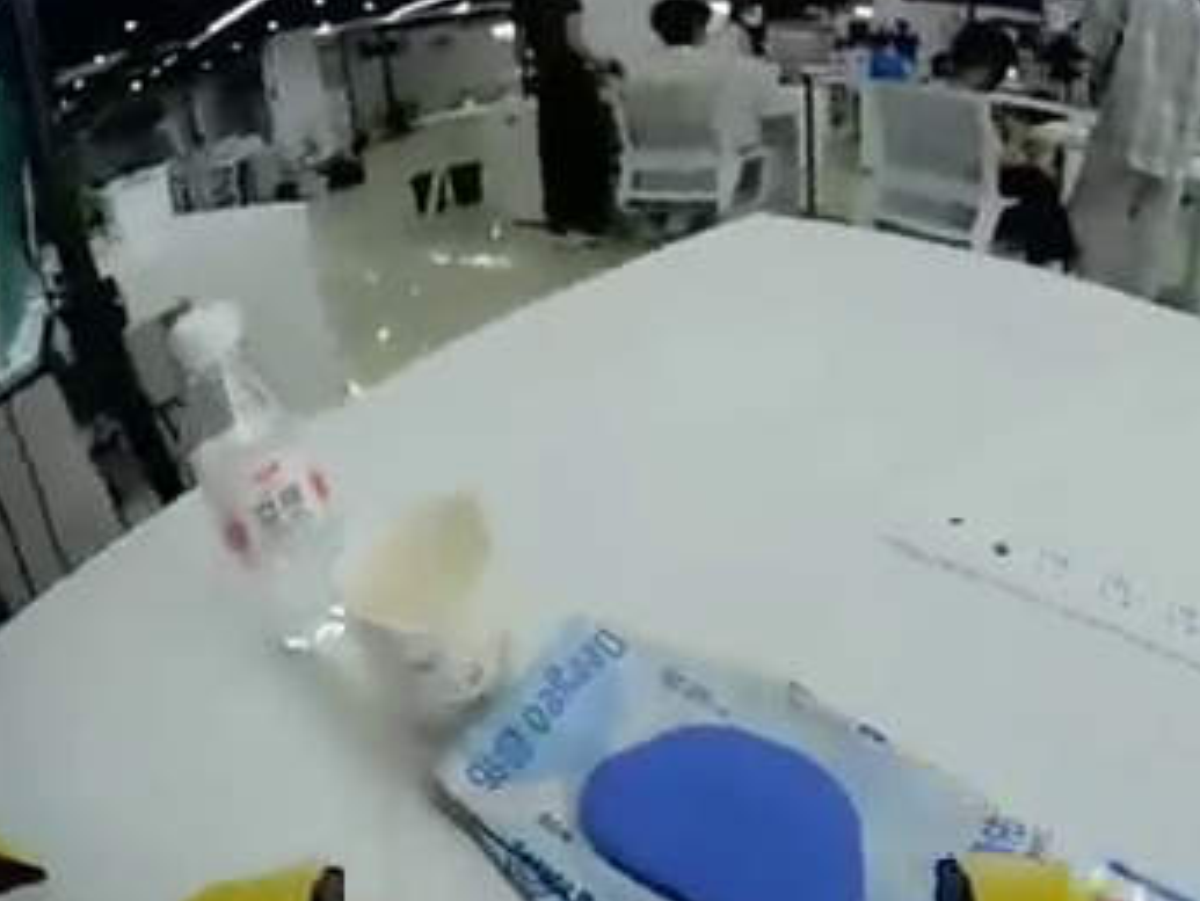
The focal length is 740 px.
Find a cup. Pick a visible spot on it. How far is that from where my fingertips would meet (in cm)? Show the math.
Where the fingertips would meet: pixel (697, 864), depth ~ 12.8 cm
Cup: pixel (419, 582), depth ~ 26.0 cm
Forward = object depth - fingertip depth = 26.0 - 12.8 = 13.2 cm
Right of the fingertips ~ -9.0 cm
Down from the fingertips ~ -4.9 cm
Total distance = sqrt(forward**2 + right**2 + down**2) = sqrt(13.2**2 + (-9.0)**2 + (-4.9)**2) = 16.7 cm
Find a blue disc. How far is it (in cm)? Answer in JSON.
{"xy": [711, 815], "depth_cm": 25.1}
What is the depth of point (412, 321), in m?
2.800
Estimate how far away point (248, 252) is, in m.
1.603
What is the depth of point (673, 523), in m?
0.409
